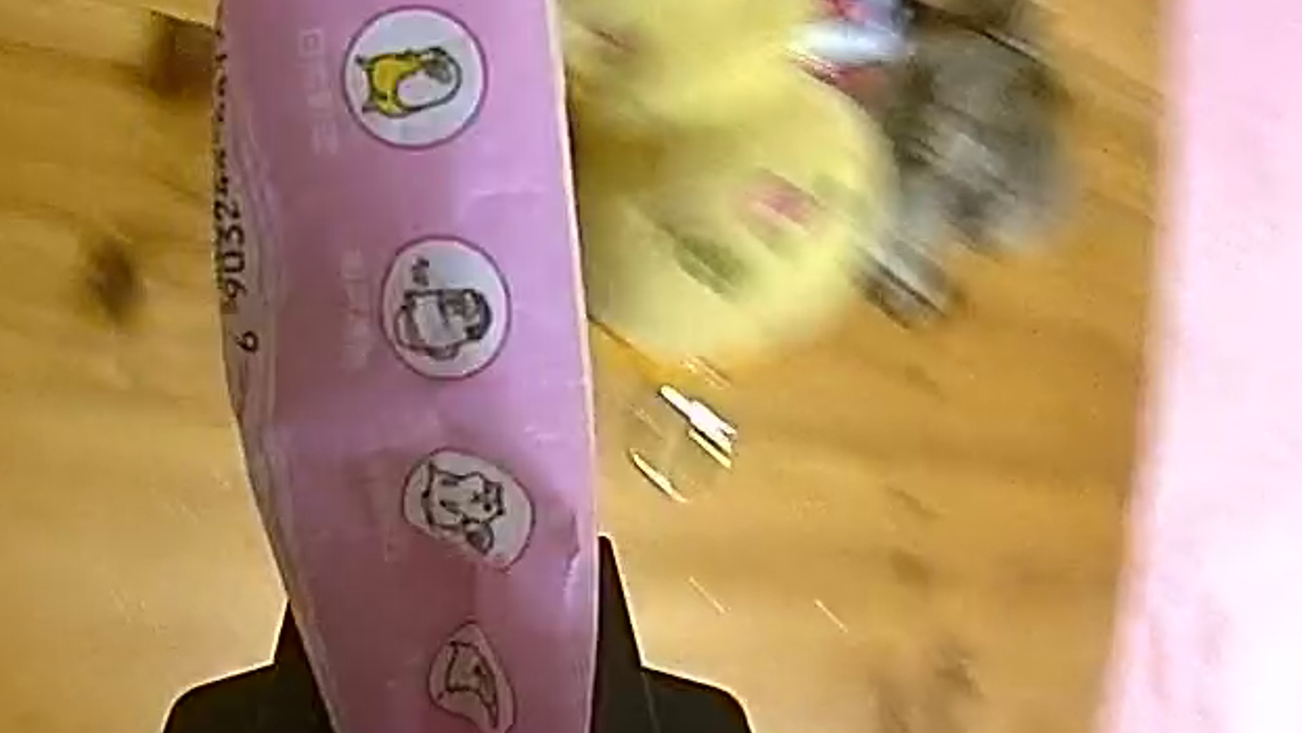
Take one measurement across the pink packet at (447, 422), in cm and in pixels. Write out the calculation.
True size ~ 2.4 cm
Edge pixels: (242, 442), (590, 409)
Size in the image = sqrt((590 - 242)**2 + (442 - 409)**2) = 350 px
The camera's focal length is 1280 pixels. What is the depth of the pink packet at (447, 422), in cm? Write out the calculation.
Depth = focal length * true size / size in the image = 1280 * 2.4 / 350 = 8.8 cm
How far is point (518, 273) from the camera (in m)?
0.084
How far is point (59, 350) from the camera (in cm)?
29.3
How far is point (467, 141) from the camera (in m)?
0.084
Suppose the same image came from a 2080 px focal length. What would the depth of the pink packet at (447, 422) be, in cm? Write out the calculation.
Depth = focal length * true size / size in the image = 2080 * 2.4 / 350 = 14.3 cm
